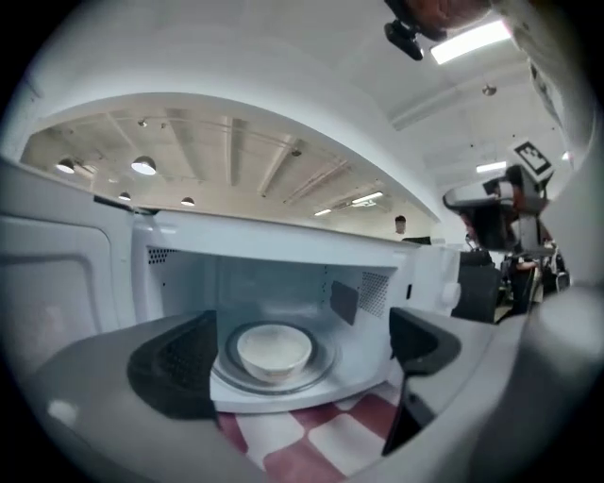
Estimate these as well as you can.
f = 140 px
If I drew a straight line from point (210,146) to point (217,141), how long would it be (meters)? Close to 0.36 metres.
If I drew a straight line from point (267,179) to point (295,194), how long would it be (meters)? Close to 1.32 metres.
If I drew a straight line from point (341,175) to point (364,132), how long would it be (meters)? Close to 2.75 metres.
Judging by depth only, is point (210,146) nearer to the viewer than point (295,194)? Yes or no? yes
